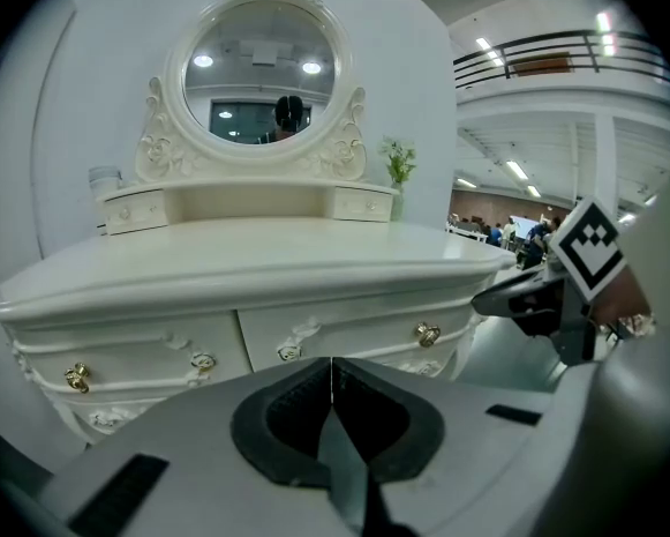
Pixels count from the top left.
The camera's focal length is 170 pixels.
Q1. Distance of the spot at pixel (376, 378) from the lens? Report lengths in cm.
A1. 7.9 cm

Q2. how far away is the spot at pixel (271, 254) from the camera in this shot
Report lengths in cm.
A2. 13.5 cm

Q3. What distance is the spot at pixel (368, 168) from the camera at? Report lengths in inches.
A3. 20.1 in

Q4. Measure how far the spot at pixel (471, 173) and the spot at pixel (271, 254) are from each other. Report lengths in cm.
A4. 592.9 cm

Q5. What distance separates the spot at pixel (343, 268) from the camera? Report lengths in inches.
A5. 5.0 in

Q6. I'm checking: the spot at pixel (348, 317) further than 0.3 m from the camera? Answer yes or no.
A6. no

